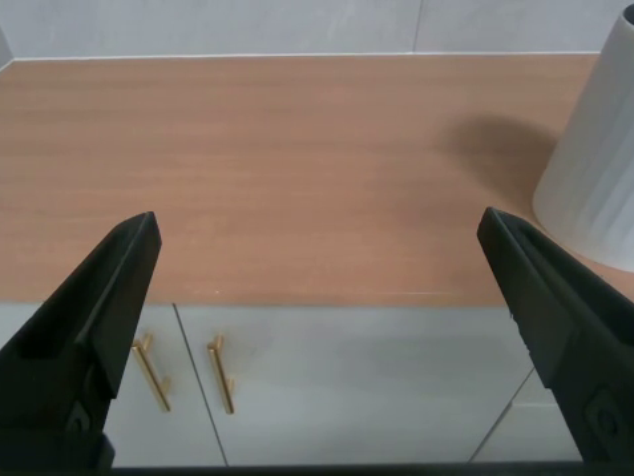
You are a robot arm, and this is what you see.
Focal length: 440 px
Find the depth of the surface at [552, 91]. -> About 0.702 m.
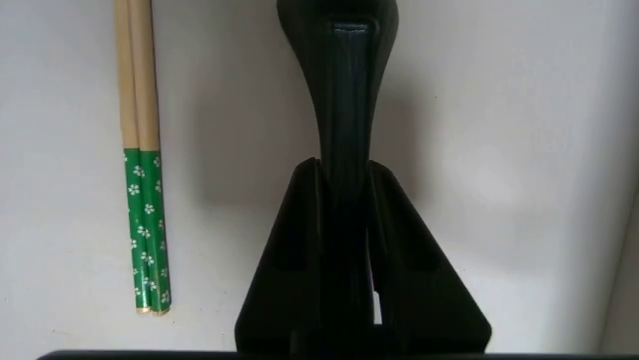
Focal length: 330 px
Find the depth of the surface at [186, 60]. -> About 0.144 m.
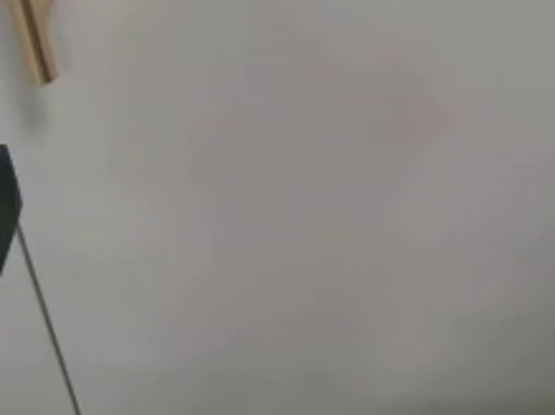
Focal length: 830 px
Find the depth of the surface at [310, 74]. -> About 0.292 m.
